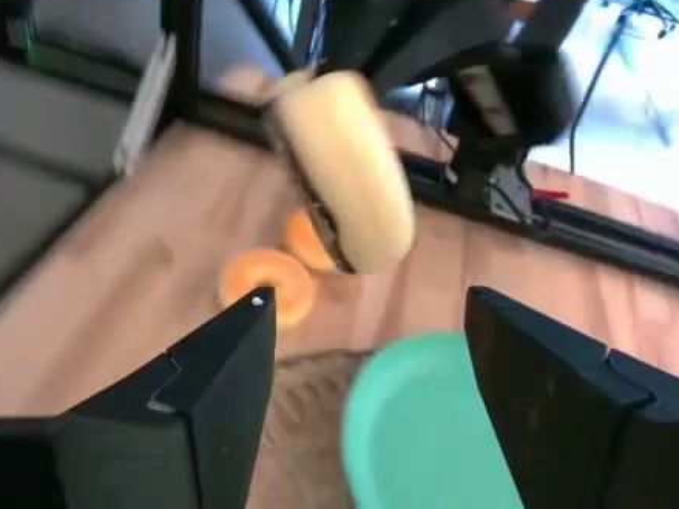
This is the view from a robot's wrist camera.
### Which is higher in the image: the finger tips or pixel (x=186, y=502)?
The finger tips

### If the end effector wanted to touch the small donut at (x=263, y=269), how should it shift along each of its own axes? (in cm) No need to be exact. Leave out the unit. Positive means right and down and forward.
[-8, 15, 33]

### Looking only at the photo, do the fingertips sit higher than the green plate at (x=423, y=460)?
Yes

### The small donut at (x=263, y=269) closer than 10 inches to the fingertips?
No

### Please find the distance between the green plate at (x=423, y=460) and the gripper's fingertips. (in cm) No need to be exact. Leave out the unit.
32

